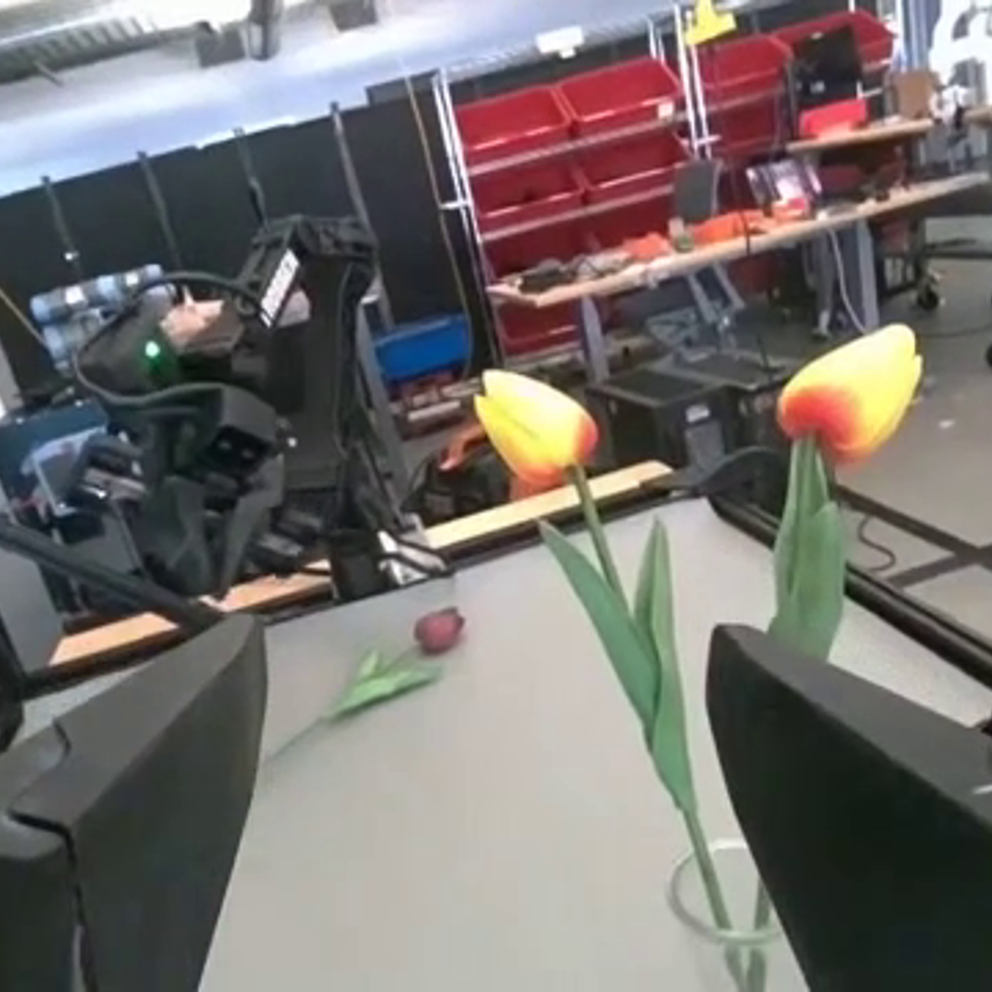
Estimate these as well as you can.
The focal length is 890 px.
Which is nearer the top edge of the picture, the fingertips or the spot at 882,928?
The fingertips are nearer the top of the picture than the spot at 882,928.
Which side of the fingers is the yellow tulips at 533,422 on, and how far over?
It comes to 3.2 cm right.
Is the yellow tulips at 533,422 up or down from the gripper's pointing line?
Move the gripper down.
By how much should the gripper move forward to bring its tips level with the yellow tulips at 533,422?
21.4 cm ahead.
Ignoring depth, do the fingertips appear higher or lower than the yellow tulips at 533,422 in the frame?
In the frame, the fingertips appear lower than the yellow tulips at 533,422.
